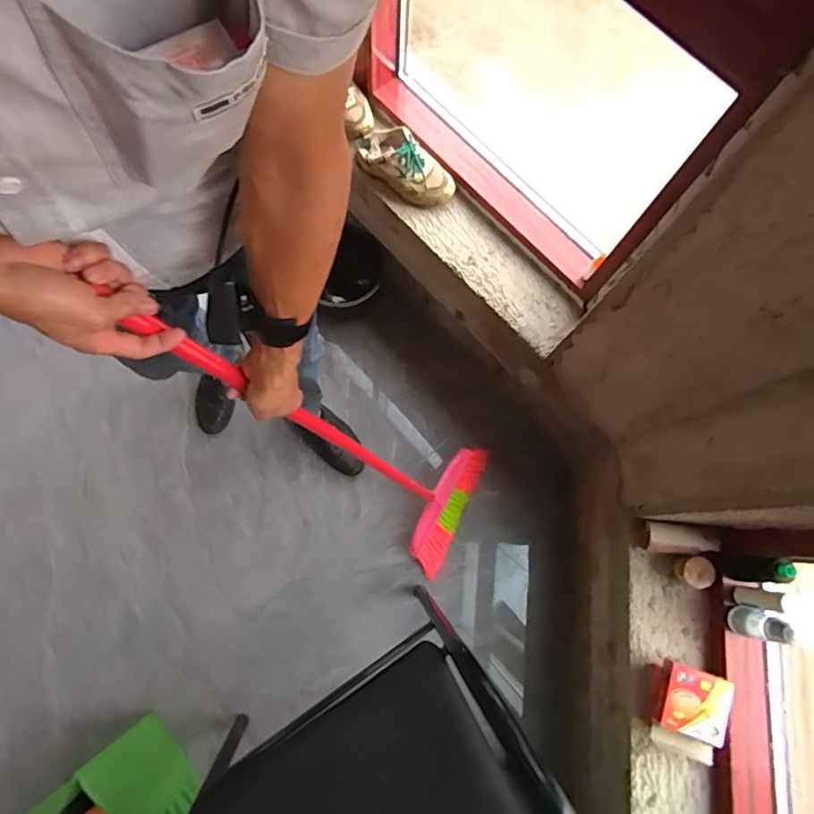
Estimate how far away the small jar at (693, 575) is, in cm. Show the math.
Endpoints: (675, 572), (717, 572)
Real size ≈ 7.8 cm
Apparent size = 717 − 675 = 42 px
Focal length ≈ 510 px
Depth = focal length × real size / apparent size = 510 × 7.8 / 42 = 94.7 cm
